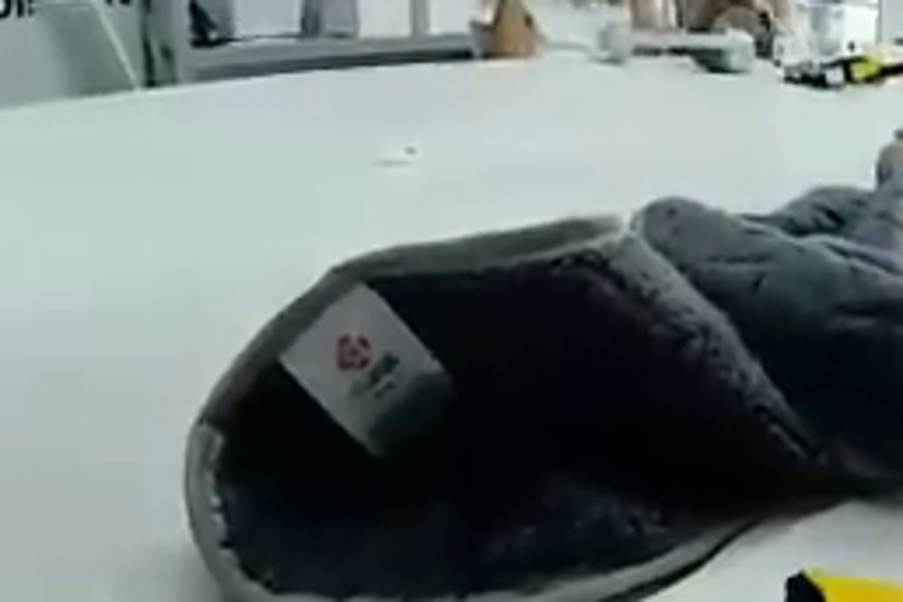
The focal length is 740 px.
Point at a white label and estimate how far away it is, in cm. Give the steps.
Location: (358, 362)
Opposite edges: (329, 413), (409, 334)
Span in the image = sqrt((409 - 329)^2 + (413 - 334)^2) = 112 px
Actual span: about 2.9 cm
Distance from the camera = focal length * actual span / span in the image = 740 * 2.9 / 112 = 19.2 cm
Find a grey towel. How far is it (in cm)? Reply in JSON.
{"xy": [670, 379], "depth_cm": 17.7}
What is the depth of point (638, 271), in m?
0.172
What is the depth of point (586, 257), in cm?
16.9
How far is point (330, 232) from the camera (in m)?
0.417
